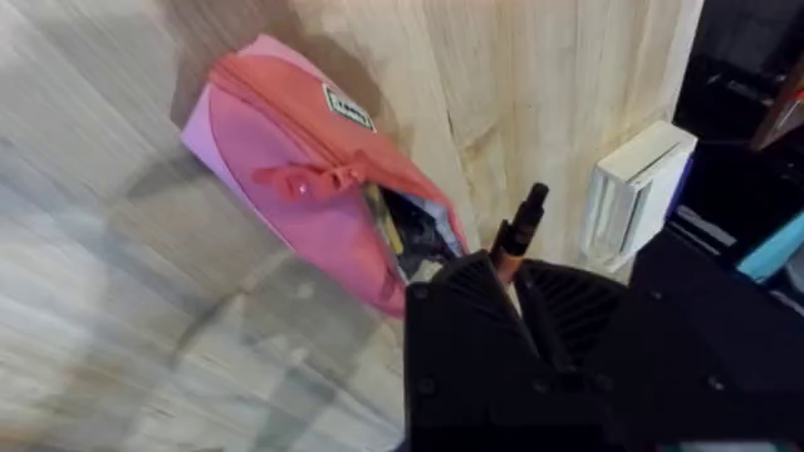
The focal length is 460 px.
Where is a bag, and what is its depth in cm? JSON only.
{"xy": [289, 142], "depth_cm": 21.0}
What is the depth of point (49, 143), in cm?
22.5
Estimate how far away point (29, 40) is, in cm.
19.7
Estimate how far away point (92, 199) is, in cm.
25.2
